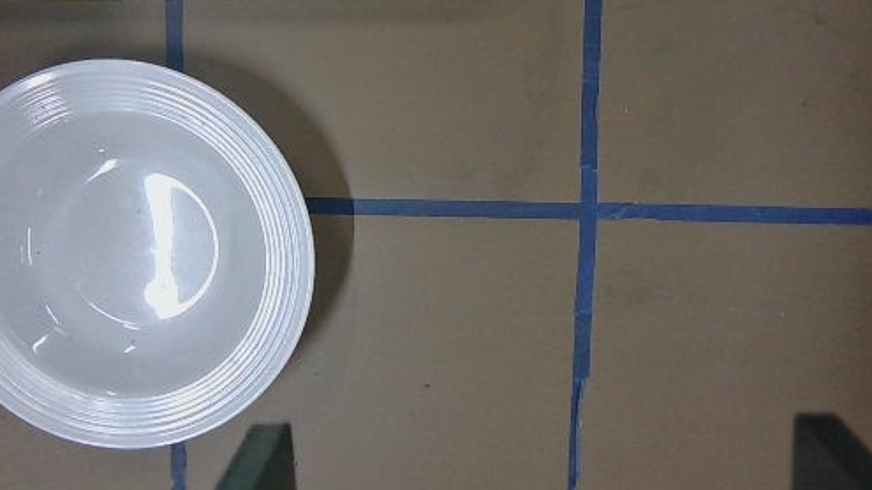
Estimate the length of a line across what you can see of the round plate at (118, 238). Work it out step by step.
Real size ~ 22.4 cm
Edge pixels: (118, 60), (118, 446)
Size in pixels = 446 - 60 = 386 px
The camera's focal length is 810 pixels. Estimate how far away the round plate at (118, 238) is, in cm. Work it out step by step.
Distance = focal length * real size / size in pixels = 810 * 22.4 / 386 = 47.0 cm
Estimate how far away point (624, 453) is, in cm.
50.1
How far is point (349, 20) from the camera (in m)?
0.475
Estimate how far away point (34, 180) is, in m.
0.470
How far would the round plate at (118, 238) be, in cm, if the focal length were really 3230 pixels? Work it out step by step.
Distance = focal length * real size / size in pixels = 3230 * 22.4 / 386 = 187.4 cm
